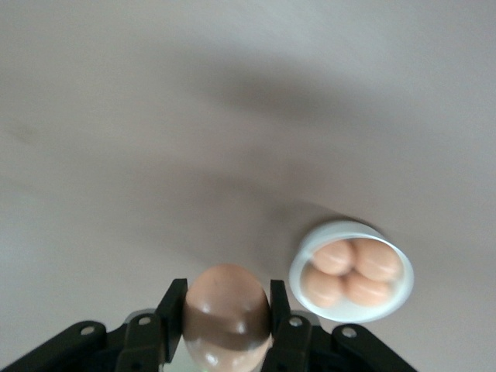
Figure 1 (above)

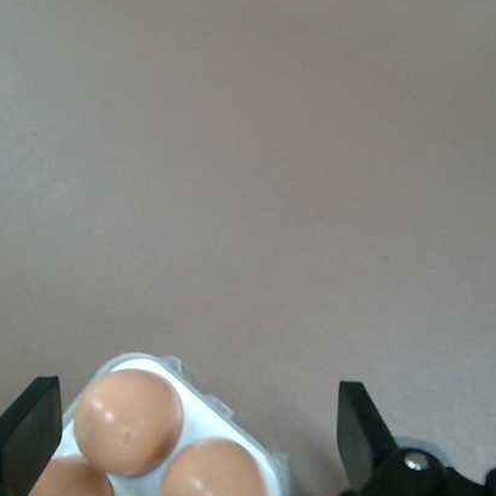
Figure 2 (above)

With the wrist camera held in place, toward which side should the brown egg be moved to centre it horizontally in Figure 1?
Left.
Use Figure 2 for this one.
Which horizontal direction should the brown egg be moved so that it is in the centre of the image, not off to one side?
Right.
